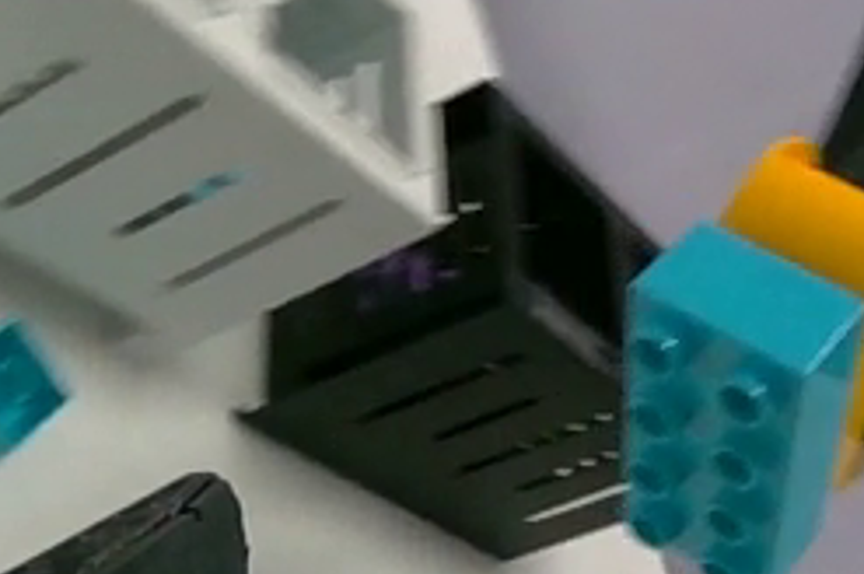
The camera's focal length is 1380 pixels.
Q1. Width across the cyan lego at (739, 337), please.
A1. roughly 1.4 inches

